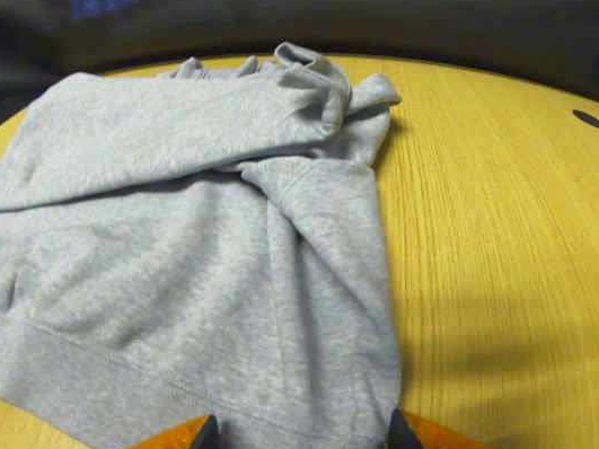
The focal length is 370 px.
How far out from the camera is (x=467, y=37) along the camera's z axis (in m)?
0.478

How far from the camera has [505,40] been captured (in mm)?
457

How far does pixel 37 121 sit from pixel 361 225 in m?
0.346

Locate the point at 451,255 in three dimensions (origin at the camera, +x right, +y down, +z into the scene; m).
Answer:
(0.094, 0.019, 0.208)

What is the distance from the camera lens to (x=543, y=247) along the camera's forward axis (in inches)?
8.23

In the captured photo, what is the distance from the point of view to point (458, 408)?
0.134 meters

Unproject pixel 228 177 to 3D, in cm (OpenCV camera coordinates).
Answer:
(-5.0, -3.8, 25.2)

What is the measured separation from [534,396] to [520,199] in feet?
0.582

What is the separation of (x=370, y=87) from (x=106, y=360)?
29.6cm

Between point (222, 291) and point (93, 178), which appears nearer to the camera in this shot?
point (222, 291)

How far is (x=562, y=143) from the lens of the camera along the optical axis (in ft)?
1.077

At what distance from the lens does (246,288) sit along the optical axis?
0.594 ft

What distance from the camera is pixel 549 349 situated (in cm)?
15.2

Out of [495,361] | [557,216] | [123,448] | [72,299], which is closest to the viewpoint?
[123,448]

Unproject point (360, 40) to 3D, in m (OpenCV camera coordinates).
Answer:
(0.101, -0.357, 0.530)

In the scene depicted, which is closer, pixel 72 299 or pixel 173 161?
pixel 72 299

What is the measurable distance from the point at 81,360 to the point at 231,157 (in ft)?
0.545

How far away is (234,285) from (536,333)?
0.170 m

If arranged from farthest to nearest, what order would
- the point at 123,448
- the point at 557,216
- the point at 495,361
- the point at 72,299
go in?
the point at 557,216 → the point at 72,299 → the point at 495,361 → the point at 123,448

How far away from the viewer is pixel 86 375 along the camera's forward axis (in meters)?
0.140

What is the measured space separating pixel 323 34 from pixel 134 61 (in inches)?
14.24

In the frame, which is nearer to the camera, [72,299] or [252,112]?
[72,299]

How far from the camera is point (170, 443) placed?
102 millimetres
